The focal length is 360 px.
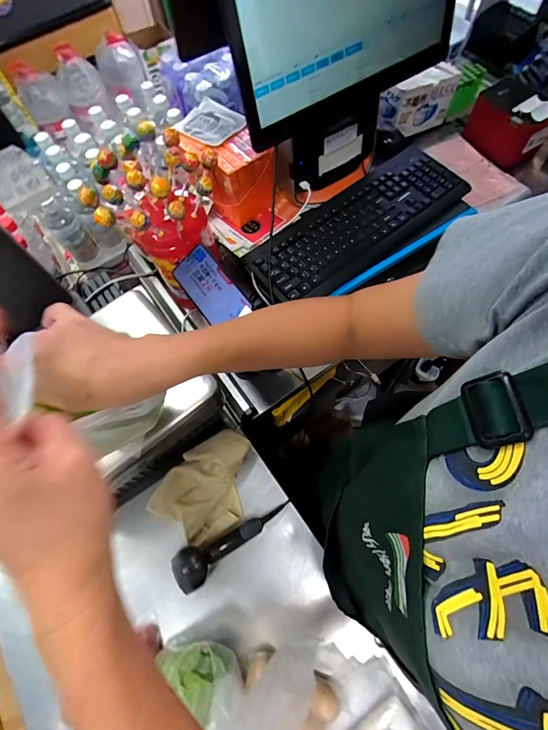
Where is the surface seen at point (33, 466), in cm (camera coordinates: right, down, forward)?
(-11.5, 4.9, 17.2)

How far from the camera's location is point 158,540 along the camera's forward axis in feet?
2.101

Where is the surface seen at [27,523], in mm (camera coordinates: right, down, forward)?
(-110, 71, 160)

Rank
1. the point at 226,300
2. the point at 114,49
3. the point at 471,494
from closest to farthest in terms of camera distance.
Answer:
1. the point at 471,494
2. the point at 226,300
3. the point at 114,49

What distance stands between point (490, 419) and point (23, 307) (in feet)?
2.215

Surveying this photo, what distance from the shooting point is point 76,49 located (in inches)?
80.04

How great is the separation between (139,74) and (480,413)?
286.8cm

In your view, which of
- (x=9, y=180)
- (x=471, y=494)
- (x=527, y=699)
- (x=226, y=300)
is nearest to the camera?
(x=527, y=699)

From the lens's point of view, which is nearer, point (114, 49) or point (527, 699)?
point (527, 699)

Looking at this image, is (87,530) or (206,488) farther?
(206,488)

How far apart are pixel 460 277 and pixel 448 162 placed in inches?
37.36

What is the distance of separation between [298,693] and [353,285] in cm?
58.2

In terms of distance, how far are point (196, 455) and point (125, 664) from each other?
47.2 cm

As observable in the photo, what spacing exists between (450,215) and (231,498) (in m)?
0.695

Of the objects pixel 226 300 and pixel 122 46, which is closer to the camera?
pixel 226 300

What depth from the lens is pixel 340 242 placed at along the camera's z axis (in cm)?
66.3

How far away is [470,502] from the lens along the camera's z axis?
0.207 m

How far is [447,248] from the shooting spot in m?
0.279

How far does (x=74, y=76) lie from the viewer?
6.792 feet

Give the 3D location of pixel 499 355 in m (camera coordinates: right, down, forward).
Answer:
(0.135, -0.006, 0.214)

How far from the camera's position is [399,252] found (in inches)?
26.67

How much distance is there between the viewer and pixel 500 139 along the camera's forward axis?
89.5cm

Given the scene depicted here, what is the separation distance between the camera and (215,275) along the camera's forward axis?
0.582 m
